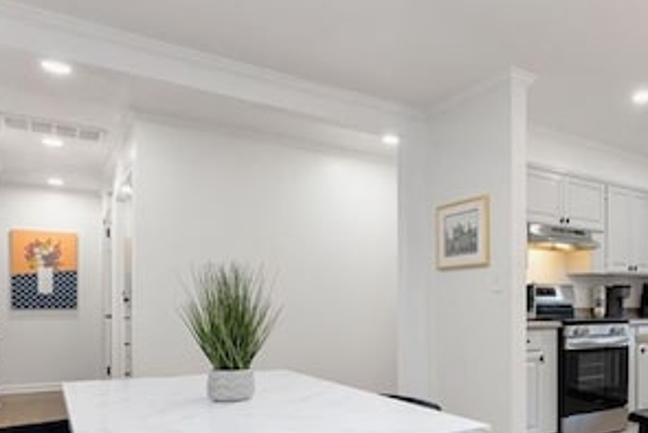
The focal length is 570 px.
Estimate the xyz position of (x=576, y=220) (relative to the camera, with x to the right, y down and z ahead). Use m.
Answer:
(2.18, 0.02, 4.55)

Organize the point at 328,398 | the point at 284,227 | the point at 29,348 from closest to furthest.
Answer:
the point at 328,398 < the point at 284,227 < the point at 29,348

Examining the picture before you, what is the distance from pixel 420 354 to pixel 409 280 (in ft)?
1.84

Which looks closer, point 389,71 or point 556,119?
point 389,71

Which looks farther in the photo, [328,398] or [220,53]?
[220,53]

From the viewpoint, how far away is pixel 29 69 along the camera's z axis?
12.6 ft

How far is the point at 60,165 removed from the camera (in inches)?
262

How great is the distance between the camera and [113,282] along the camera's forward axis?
6.23 meters

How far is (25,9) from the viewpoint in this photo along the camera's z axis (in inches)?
131

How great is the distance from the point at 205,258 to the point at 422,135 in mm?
1912

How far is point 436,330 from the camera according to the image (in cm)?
396

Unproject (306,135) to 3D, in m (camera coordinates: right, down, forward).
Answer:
(-0.07, -0.62, 4.92)

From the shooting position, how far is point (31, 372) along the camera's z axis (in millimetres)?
7244

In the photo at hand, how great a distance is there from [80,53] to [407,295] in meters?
2.37

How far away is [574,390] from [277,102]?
2.86 m

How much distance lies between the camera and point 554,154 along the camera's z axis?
4584 millimetres

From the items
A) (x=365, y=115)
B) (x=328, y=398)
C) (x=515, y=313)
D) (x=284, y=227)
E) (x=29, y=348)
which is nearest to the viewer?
(x=328, y=398)

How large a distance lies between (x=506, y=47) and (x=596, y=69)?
0.66 meters

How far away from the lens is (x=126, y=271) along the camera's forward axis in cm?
526

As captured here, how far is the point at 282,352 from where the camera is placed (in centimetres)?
479

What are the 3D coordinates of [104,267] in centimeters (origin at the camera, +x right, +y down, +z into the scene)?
(-237, 65, 726)

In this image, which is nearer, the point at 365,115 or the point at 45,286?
the point at 365,115

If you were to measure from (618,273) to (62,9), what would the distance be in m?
4.44
